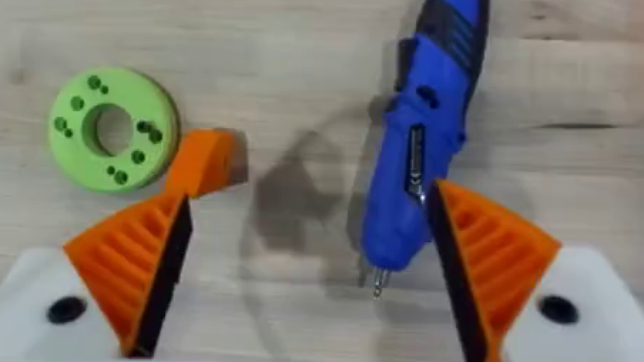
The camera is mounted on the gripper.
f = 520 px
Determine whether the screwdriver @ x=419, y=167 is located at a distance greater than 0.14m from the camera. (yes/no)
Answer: yes
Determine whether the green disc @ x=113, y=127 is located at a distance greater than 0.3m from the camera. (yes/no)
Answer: yes
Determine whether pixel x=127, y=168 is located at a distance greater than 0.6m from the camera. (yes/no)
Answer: no
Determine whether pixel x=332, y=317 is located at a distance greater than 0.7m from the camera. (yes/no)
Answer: no
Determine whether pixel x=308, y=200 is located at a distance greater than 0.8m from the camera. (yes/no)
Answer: no
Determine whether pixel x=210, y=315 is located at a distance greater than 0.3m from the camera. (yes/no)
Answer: yes
